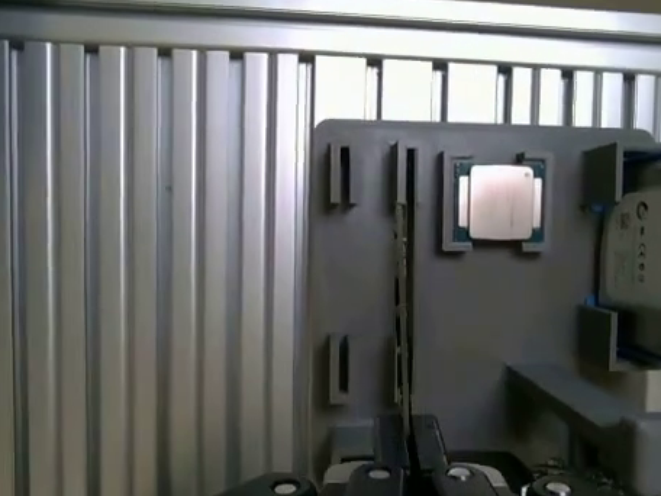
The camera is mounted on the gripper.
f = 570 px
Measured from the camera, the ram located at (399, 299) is 0.32 meters away.
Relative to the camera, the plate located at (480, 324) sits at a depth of 0.33 meters.
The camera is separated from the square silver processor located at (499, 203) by 0.32 meters.
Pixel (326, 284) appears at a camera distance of 0.33 meters.
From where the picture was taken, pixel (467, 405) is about 0.33 meters away.
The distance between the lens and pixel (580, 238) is 0.34 meters.
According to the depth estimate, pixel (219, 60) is 0.33 meters from the camera.
